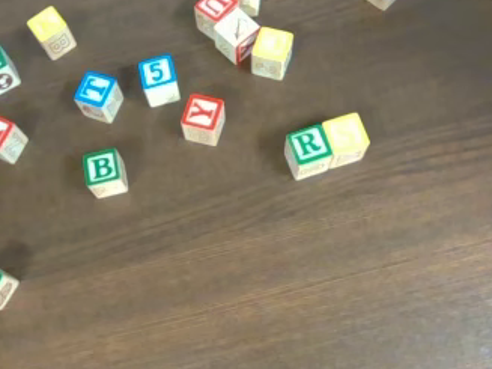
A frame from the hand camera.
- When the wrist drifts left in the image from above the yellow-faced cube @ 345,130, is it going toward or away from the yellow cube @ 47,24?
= toward
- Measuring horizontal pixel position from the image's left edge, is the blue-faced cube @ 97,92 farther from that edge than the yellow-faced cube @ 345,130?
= no
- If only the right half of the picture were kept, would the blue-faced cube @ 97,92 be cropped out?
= yes
